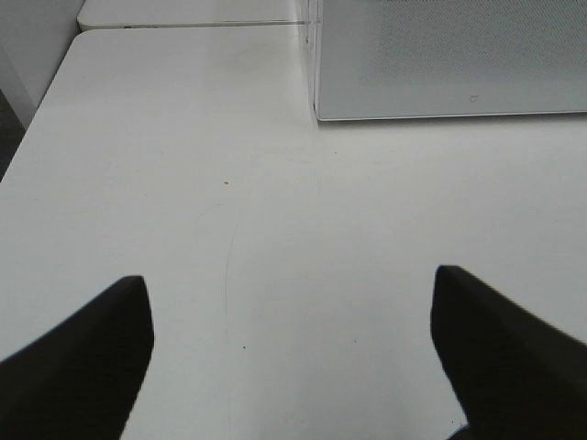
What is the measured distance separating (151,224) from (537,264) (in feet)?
1.20

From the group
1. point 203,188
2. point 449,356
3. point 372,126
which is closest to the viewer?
point 449,356

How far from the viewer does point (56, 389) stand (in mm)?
76

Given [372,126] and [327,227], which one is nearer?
[327,227]

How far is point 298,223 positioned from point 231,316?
4.55 inches

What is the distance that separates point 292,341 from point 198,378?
0.08 metres

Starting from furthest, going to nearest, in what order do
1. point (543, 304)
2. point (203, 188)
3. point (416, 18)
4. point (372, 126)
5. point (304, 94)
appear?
point (304, 94), point (372, 126), point (203, 188), point (416, 18), point (543, 304)

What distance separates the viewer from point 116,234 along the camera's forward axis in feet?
1.47

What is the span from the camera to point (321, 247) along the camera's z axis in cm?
43.1

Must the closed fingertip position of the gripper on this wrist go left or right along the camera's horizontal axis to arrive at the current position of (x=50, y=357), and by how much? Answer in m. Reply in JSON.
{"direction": "left", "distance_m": 0.042}

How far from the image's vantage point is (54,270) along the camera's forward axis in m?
0.42

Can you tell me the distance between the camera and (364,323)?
0.38 m

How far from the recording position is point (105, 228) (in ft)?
1.48

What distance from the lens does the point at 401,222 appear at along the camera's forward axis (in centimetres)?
45.0

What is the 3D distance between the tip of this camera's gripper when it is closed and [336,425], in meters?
0.25

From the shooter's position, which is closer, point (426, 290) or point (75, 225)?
point (426, 290)

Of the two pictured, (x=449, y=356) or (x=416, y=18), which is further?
(x=416, y=18)

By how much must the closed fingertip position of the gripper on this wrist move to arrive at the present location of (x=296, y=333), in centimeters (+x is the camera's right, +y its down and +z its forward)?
(0.4, 7.9, 25.6)

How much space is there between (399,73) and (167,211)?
283 mm

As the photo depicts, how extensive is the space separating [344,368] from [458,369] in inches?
10.47

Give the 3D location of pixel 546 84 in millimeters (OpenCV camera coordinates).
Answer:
(277, -126, 498)

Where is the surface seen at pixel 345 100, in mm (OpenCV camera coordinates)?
(60, -112, 508)

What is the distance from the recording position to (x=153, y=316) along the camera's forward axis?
38.8 cm

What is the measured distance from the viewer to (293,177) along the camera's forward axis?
1.616 ft

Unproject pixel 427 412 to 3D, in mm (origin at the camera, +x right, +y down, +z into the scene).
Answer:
(100, 156, 335)

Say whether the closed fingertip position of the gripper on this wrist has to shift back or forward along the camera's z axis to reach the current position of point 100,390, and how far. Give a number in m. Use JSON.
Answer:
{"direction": "back", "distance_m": 0.028}

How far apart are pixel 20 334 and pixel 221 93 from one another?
1.169 feet
